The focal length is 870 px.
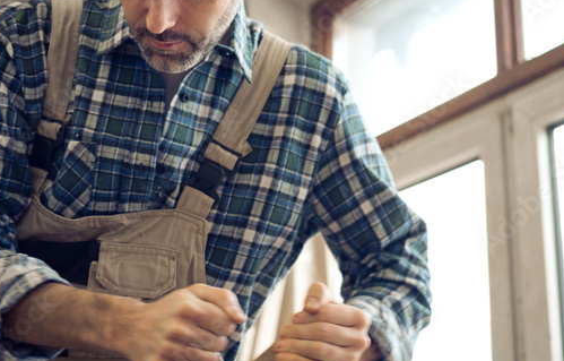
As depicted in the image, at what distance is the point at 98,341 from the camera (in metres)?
0.98

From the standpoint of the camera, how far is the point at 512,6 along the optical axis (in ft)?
7.94

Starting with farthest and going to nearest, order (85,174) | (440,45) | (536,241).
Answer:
1. (440,45)
2. (536,241)
3. (85,174)

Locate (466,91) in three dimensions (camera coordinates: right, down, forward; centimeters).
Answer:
(52, -25, 247)

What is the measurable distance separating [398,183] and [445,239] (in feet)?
0.82

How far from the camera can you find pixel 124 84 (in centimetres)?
133

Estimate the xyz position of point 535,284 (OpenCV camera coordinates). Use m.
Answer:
(0.60, 0.25, 2.06)

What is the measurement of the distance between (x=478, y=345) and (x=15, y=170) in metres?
1.43

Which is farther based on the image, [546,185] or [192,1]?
[546,185]

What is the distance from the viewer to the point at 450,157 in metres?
2.43

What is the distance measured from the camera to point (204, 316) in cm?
90

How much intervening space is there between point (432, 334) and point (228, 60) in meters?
1.34

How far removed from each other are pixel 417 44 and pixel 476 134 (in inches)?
21.5

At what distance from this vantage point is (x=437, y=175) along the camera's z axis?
2.52 metres

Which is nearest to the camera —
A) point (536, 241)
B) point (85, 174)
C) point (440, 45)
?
point (85, 174)

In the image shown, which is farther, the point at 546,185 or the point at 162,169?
the point at 546,185

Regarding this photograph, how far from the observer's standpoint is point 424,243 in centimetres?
140

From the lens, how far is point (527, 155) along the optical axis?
2.17m

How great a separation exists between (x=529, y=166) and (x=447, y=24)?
694mm

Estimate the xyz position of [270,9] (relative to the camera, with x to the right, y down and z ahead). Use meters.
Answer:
(-0.04, -0.63, 3.19)

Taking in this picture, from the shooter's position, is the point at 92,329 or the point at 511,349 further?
the point at 511,349

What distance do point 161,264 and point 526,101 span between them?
1.28 m

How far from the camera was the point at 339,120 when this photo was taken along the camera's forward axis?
1.44m
